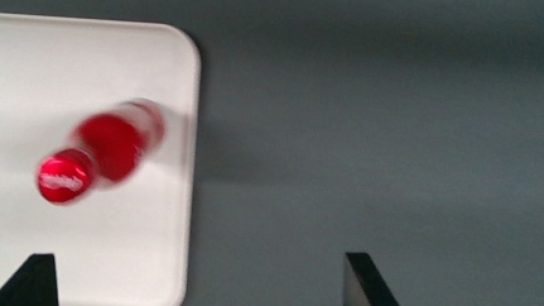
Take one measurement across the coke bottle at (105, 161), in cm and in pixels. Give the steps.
True size ≈ 4.4 cm
Edge pixels: (85, 121), (116, 183)
Size in the image = √((116 - 85)² + (183 - 121)²) = 69 px
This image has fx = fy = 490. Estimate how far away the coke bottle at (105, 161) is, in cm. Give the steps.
Depth = focal length · true size / size in the image = 490 · 4.4 / 69 = 31.2 cm
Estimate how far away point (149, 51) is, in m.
0.437
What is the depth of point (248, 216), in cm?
44.9
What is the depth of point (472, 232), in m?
0.450
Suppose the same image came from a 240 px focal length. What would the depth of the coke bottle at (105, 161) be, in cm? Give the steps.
Depth = focal length · true size / size in the image = 240 · 4.4 / 69 = 15.3 cm
